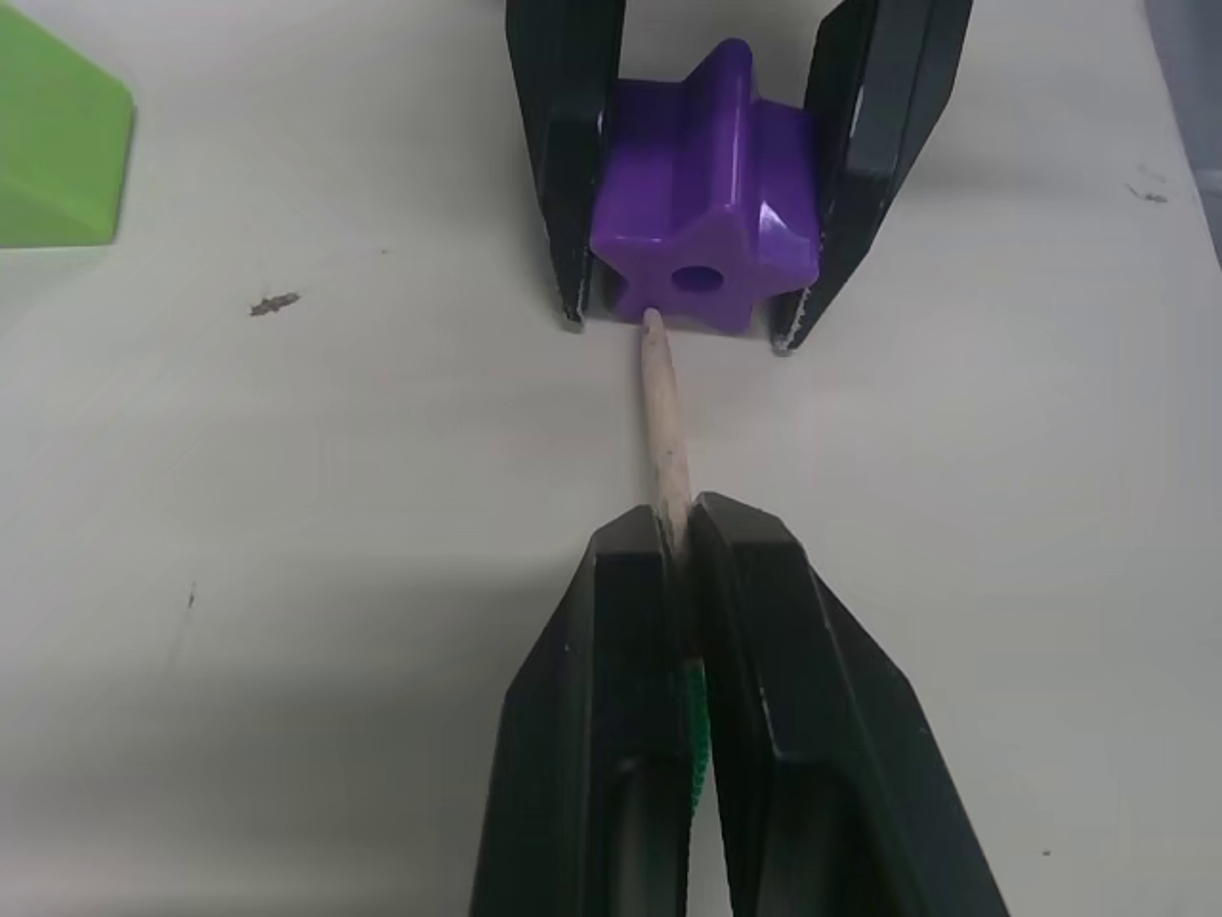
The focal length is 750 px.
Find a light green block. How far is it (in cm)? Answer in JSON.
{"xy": [65, 113], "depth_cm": 11.4}
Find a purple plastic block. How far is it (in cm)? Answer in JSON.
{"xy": [707, 220], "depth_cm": 9.2}
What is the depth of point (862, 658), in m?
0.067
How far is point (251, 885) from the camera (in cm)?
8.6
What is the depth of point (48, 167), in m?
0.110
